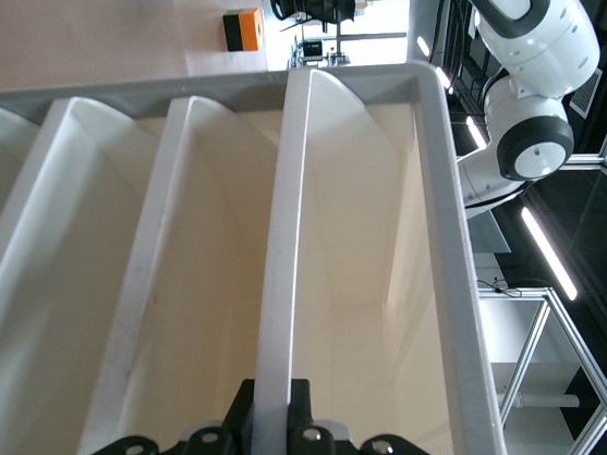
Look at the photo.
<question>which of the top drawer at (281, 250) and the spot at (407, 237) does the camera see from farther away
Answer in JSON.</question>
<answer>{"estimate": "spot at (407, 237)"}</answer>
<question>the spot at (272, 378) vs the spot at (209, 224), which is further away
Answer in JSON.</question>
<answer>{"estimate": "spot at (209, 224)"}</answer>
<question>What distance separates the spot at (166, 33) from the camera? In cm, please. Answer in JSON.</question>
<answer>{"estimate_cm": 57.7}</answer>
